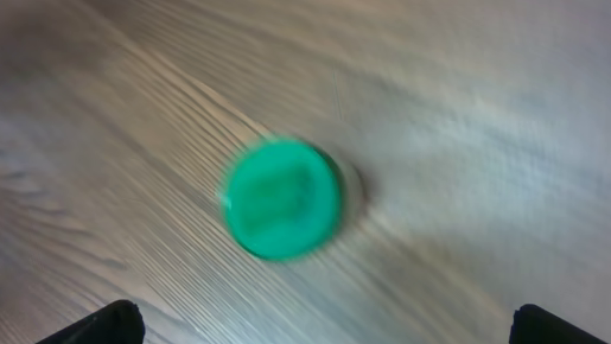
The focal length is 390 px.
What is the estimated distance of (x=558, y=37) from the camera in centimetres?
23.6

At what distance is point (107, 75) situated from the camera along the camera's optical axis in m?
0.352

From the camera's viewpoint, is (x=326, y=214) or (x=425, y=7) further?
(x=425, y=7)

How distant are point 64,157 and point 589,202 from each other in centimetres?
41.8

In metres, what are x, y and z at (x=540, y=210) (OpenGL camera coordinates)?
(0.149, -0.024, -0.233)

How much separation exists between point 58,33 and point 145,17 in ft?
0.319

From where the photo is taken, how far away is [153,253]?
32.6 cm

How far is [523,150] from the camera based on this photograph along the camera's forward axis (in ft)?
0.782

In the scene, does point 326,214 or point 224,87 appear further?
point 224,87

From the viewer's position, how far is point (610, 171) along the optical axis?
22.2cm

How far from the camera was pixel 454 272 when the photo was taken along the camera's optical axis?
9.76 inches

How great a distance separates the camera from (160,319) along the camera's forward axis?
0.320 meters

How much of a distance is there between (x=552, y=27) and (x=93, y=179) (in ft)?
1.236

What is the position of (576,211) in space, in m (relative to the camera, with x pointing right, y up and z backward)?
(0.168, -0.025, -0.227)

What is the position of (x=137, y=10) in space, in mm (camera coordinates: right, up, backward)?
(-145, 140, -345)

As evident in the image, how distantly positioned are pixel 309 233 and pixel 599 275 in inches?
7.18

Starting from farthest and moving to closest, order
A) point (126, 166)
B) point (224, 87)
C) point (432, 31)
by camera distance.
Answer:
point (126, 166), point (224, 87), point (432, 31)

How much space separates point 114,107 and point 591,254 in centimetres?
37.9

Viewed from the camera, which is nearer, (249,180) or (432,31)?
(249,180)

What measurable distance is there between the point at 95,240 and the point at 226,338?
0.486ft

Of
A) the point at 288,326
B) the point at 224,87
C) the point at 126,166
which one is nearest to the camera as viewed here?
the point at 288,326

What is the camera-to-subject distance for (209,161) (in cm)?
31.3

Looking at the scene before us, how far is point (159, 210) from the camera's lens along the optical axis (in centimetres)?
32.6
